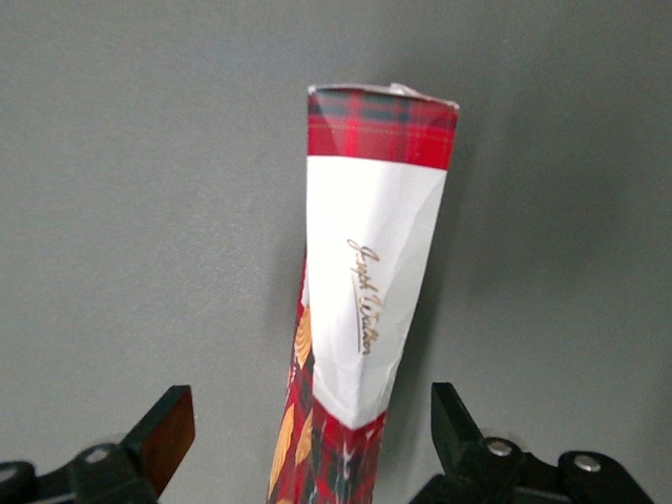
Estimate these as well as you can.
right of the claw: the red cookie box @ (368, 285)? Yes.
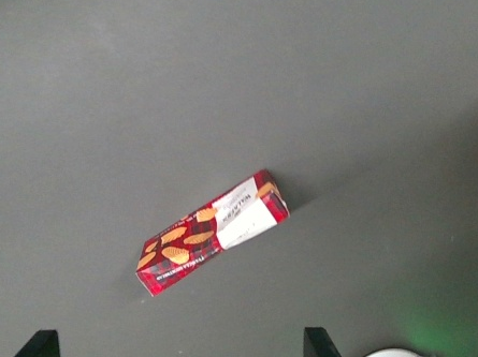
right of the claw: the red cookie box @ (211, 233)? Yes.
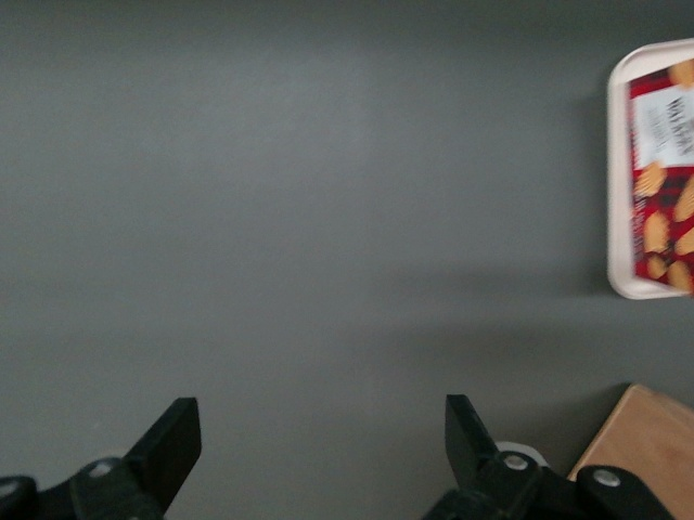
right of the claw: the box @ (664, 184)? Yes.
